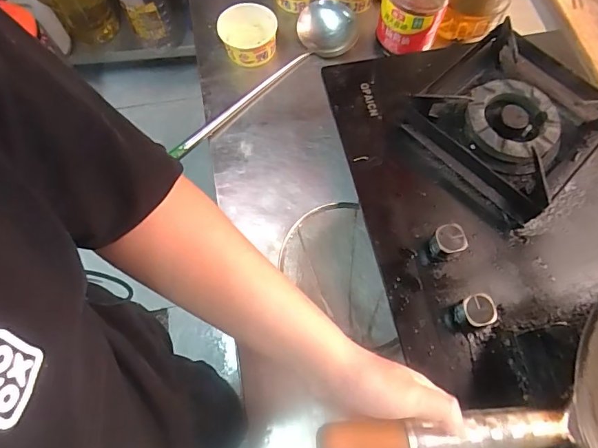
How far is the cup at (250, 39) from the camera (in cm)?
81.0
